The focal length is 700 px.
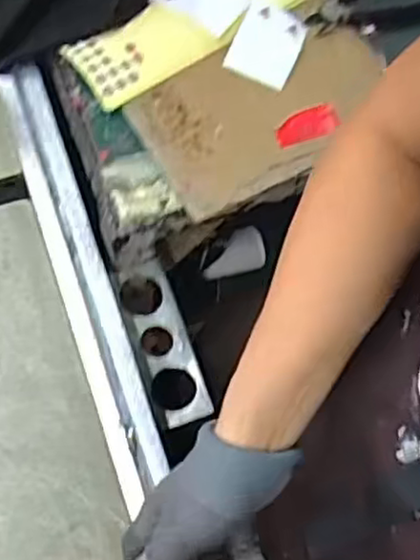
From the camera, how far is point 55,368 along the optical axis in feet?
1.779

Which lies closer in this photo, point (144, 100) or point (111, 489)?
point (111, 489)

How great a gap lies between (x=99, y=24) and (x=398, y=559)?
482mm

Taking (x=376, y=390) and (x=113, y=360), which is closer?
(x=376, y=390)

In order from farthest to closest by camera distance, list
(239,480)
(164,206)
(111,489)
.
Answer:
(164,206)
(111,489)
(239,480)

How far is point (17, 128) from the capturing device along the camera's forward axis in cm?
61.1

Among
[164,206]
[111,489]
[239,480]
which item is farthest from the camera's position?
[164,206]

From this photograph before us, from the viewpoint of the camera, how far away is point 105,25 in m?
0.615

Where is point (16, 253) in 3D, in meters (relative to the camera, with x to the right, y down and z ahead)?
(-0.161, -0.022, 0.570)

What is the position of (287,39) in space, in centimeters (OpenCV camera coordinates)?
(7.0, -22.0, 64.8)

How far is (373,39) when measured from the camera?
26.10 inches

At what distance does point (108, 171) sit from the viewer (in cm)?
58.6

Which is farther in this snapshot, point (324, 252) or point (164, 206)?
point (164, 206)

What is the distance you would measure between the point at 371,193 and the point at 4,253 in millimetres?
308

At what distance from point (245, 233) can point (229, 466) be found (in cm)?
58.4

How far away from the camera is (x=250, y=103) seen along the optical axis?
62.5 centimetres

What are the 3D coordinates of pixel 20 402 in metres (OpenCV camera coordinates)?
(-0.147, 0.095, 0.527)

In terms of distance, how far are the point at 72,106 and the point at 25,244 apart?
13.5cm

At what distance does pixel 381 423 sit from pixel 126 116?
33.6 cm

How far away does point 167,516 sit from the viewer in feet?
1.328

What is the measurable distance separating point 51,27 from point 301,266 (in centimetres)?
35.3

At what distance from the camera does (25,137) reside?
604 mm

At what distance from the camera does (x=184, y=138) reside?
1.980 feet
